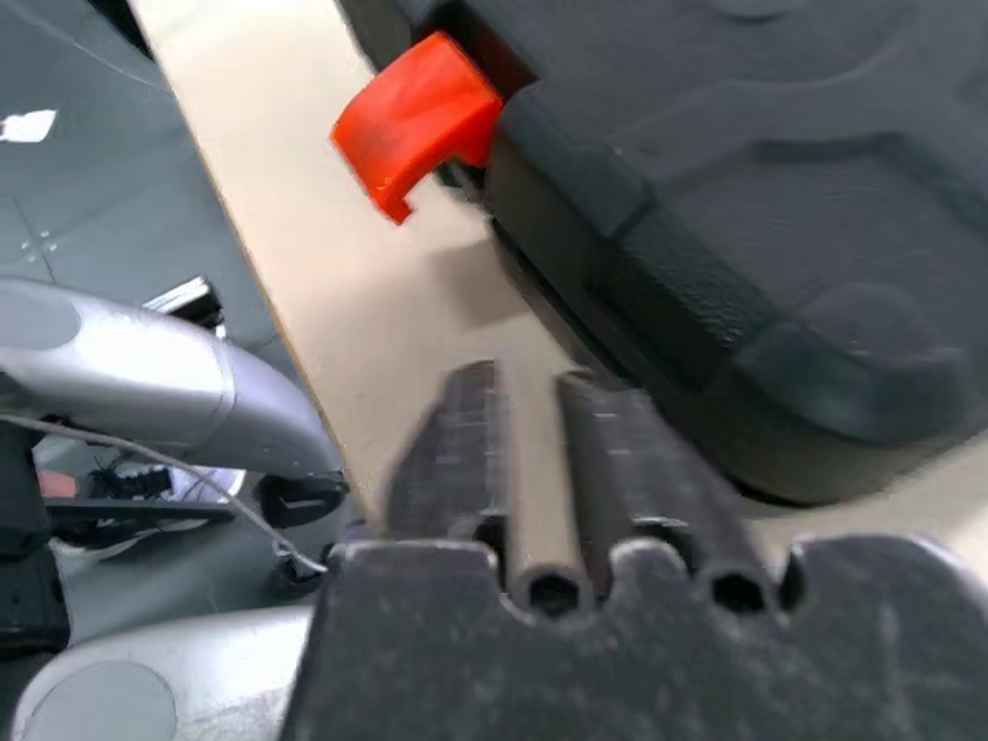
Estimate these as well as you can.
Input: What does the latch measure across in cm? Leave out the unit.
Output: 3.7
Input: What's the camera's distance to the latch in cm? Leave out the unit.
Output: 13.7
